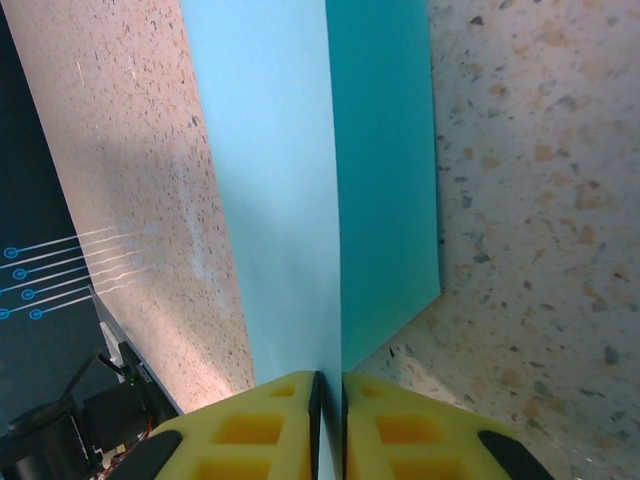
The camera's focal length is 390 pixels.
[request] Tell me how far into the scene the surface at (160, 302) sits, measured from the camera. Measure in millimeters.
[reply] roughly 303 millimeters
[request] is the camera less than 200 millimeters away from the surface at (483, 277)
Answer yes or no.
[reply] yes
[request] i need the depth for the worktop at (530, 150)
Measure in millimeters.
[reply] roughly 65 millimeters
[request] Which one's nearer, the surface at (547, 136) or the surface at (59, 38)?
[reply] the surface at (547, 136)
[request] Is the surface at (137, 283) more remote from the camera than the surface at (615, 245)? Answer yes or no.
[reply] yes
